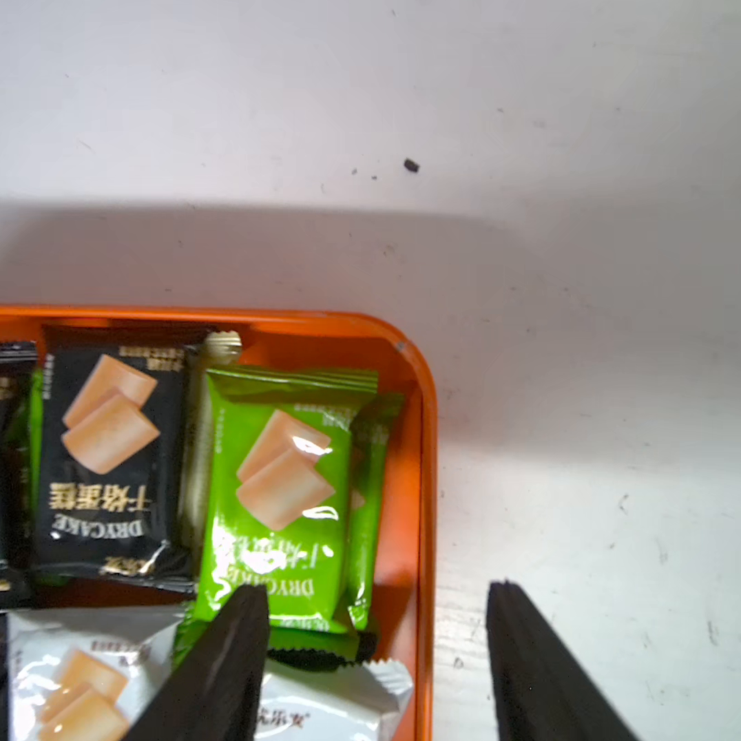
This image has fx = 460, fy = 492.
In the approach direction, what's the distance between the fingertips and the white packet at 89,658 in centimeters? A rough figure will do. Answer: 2
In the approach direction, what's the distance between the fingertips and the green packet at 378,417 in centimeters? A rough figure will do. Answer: 6
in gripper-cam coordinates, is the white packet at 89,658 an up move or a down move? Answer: down
